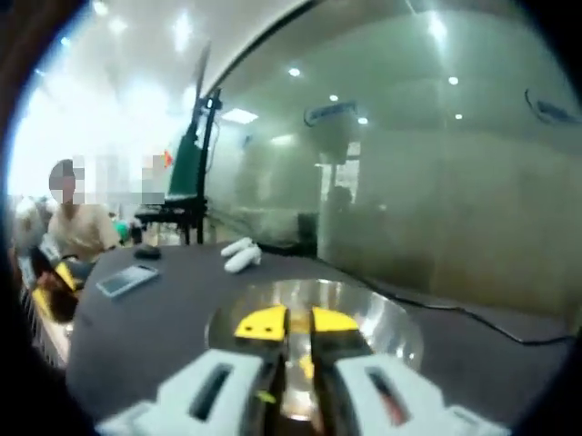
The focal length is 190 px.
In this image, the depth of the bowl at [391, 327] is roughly 6.4 inches.
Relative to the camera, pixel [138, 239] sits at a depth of 49.5 inches.
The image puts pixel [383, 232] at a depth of 19.3 inches.
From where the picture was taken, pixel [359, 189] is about 21.3 inches away.
